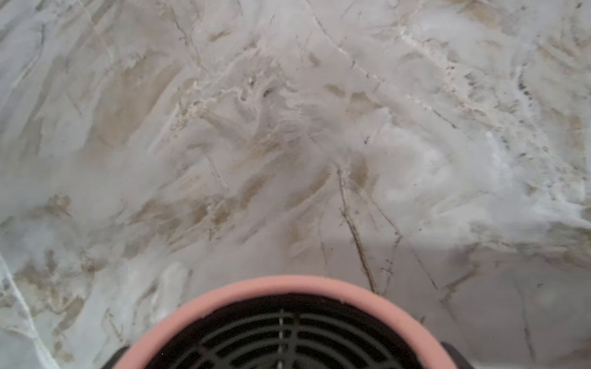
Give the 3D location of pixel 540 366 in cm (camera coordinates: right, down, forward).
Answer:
(10.2, 7.1, 16.0)

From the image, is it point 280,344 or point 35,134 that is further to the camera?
point 35,134

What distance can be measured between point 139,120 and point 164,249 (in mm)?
62

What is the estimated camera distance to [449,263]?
166 millimetres

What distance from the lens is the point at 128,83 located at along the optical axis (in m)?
0.182

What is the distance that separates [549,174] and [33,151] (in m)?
0.249

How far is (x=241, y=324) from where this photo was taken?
0.083 metres

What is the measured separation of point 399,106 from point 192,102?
102mm

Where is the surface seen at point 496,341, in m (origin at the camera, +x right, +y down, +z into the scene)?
(0.085, 0.062, 0.162)

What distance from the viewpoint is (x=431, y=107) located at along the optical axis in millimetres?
172

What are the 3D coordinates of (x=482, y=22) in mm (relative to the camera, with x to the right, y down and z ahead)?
(91, -74, 174)

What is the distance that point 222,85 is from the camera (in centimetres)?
17.9

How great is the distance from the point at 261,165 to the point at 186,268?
0.187ft

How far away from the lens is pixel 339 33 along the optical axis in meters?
0.178

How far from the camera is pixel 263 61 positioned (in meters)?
0.179

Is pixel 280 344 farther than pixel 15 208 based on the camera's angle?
No

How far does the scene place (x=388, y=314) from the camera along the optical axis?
0.082m

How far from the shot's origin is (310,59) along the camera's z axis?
0.582ft

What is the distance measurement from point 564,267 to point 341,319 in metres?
0.131

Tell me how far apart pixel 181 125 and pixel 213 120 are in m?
0.016
